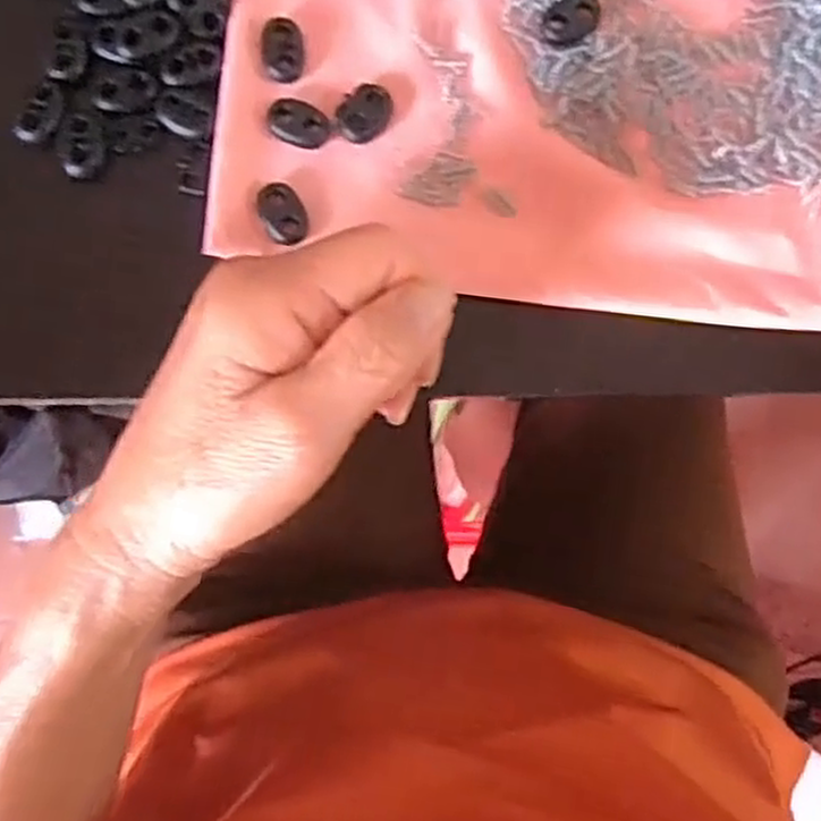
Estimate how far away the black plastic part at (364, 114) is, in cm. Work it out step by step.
Edge pixels: (364, 84), (364, 143)
True size ≈ 2.1 cm
Size in pixels = 143 - 84 = 59 px
Focal length ≈ 860 px
Depth = focal length × true size / size in pixels = 860 × 2.1 / 59 = 30.6 cm
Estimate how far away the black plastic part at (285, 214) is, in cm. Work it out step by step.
Edge pixels: (282, 183), (282, 245)
True size ≈ 2.1 cm
Size in pixels = 245 - 183 = 62 px
Depth = focal length × true size / size in pixels = 860 × 2.1 / 62 = 29.1 cm
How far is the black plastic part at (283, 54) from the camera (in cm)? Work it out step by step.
Edge pixels: (283, 17), (283, 83)
True size ≈ 2.3 cm
Size in pixels = 83 - 17 = 66 px
Depth = focal length × true size / size in pixels = 860 × 2.3 / 66 = 30.0 cm
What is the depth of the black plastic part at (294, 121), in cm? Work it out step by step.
Edge pixels: (267, 110), (330, 136)
True size ≈ 2.3 cm
Size in pixels = √((330 - 267)² + (136 - 110)²) = 68 px
Depth = focal length × true size / size in pixels = 860 × 2.3 / 68 = 29.1 cm
